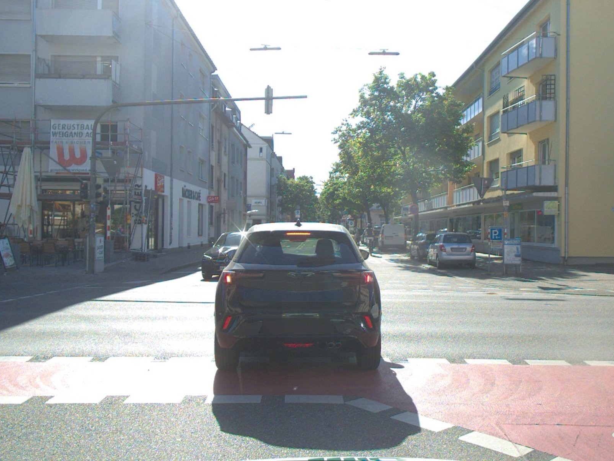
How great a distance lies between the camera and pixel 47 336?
8569mm

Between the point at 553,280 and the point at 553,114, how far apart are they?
10759mm

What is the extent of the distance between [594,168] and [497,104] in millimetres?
10945

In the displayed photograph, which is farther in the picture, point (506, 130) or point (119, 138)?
point (506, 130)

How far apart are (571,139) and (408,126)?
369 inches

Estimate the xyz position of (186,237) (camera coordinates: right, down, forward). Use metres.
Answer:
(-7.03, 0.42, 36.32)

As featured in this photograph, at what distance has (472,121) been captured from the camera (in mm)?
44371

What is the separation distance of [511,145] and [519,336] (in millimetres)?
27779

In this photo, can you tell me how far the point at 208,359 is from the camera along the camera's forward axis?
22.7ft

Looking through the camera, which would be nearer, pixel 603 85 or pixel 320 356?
pixel 320 356

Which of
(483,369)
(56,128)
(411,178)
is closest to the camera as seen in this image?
(483,369)

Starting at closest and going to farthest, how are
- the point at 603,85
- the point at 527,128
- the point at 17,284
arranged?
the point at 17,284 → the point at 603,85 → the point at 527,128

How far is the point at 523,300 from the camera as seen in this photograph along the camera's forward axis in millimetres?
13171

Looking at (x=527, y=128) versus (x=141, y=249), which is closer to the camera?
(x=141, y=249)

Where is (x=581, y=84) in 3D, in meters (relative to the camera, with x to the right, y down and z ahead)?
(12.27, -6.21, 27.38)

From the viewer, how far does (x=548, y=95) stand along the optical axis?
2947 centimetres

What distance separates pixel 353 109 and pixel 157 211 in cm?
1319

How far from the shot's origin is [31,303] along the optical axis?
471 inches

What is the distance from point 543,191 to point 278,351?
83.2 ft

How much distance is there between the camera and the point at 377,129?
3500cm

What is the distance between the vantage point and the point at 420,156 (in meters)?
37.1

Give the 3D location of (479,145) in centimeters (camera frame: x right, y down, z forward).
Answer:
(1153, -544, 4114)

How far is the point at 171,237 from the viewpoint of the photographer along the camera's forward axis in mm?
32548
